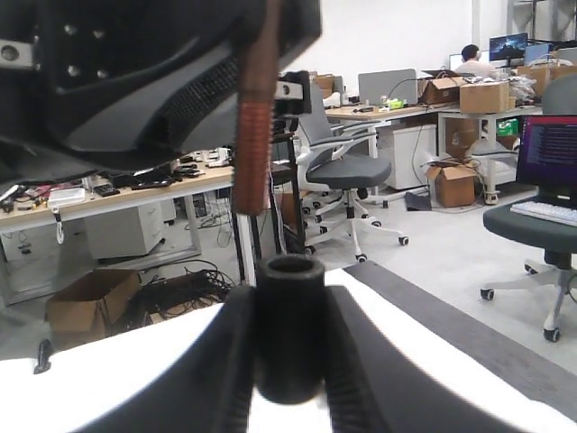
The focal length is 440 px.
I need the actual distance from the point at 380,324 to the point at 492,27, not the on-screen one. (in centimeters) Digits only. 498
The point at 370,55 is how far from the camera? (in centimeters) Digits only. 440
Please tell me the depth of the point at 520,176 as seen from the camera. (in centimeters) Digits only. 203
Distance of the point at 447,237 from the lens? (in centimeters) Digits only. 280
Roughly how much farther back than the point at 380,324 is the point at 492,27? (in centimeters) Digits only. 409
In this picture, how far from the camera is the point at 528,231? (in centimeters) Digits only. 165
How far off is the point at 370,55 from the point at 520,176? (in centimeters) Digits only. 272
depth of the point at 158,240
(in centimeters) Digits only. 319
